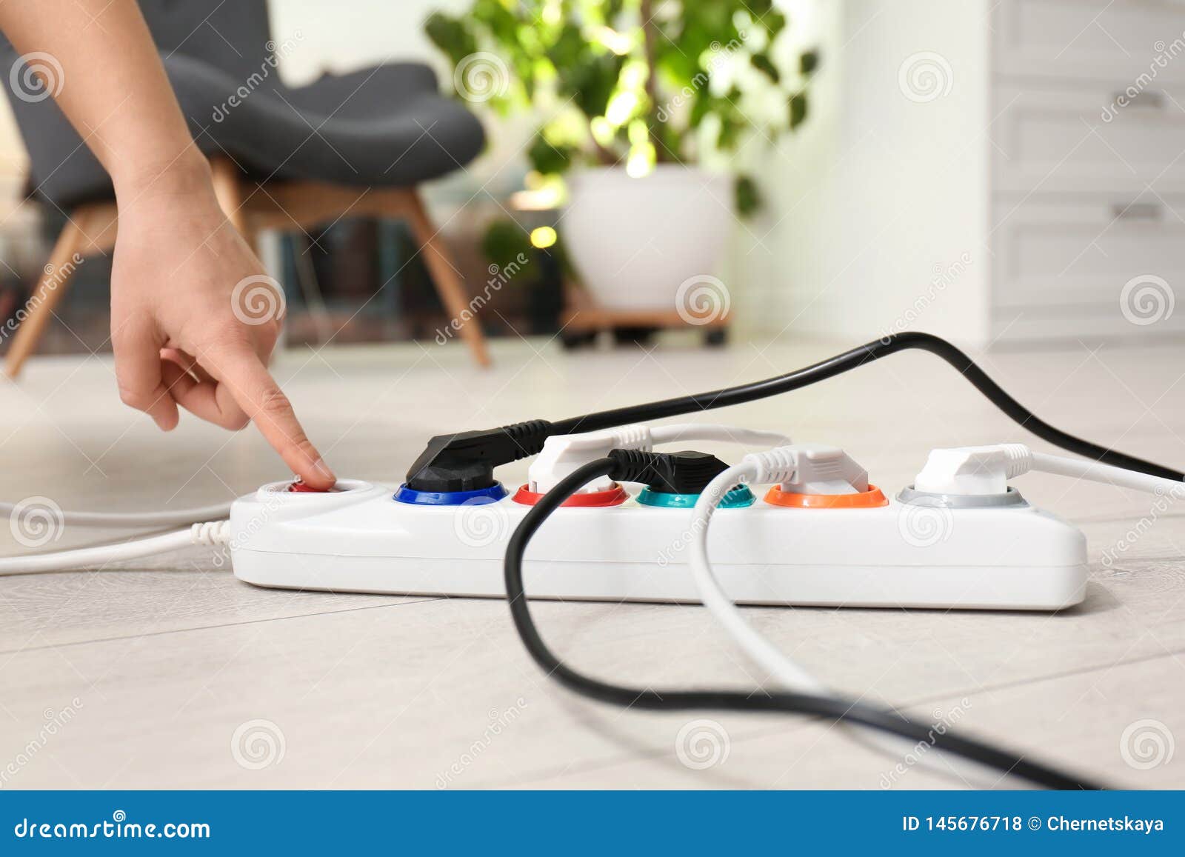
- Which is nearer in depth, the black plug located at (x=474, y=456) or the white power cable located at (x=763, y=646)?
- The white power cable
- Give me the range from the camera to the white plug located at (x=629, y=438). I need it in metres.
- 0.745 metres
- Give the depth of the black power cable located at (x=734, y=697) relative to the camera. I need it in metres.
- 0.543 metres
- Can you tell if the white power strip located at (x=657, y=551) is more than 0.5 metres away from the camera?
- Yep
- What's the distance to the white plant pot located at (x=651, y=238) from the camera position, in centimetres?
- 280.8 centimetres
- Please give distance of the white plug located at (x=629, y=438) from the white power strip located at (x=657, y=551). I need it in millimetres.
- 81 millimetres
